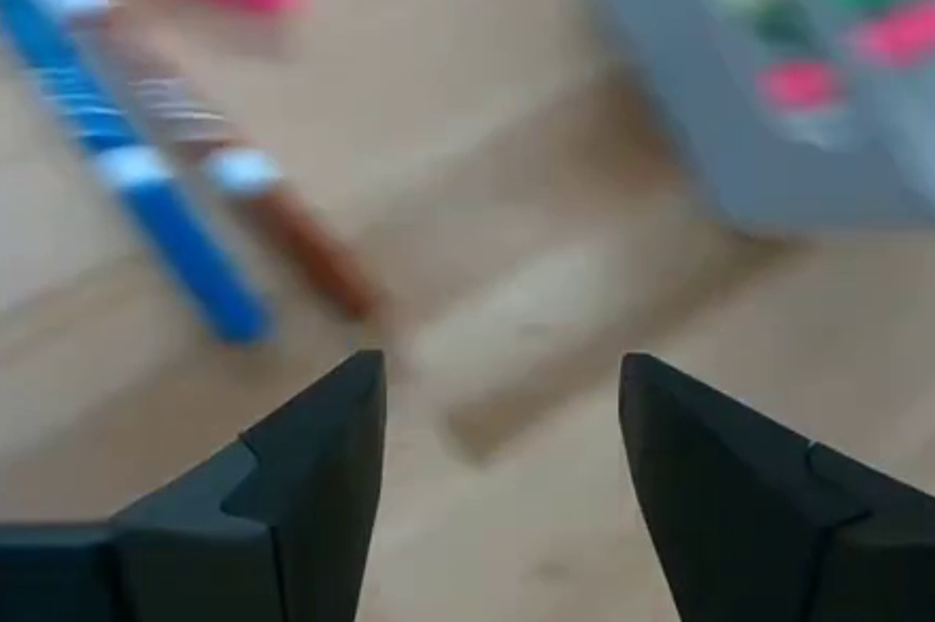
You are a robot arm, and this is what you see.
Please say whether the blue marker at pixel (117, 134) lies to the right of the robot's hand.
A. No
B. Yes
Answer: A. No
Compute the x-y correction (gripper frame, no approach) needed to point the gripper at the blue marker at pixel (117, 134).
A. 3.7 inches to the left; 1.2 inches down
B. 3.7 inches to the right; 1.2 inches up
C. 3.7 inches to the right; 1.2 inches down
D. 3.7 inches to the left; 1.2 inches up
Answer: D. 3.7 inches to the left; 1.2 inches up
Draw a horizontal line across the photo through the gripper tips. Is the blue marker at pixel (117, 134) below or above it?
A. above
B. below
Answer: A. above
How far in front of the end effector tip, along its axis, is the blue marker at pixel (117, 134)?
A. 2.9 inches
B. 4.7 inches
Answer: A. 2.9 inches
